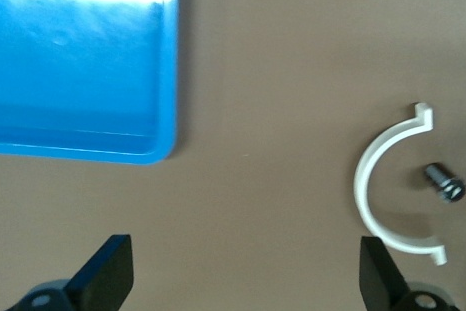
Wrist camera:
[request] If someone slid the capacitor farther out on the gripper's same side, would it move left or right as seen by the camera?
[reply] right
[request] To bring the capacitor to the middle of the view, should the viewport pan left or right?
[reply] right
